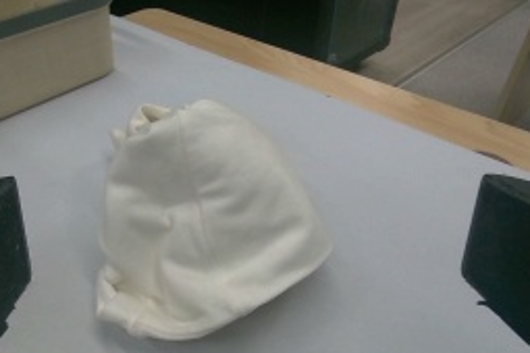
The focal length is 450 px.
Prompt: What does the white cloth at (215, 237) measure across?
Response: 0.12 m

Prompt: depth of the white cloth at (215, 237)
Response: 0.24 m

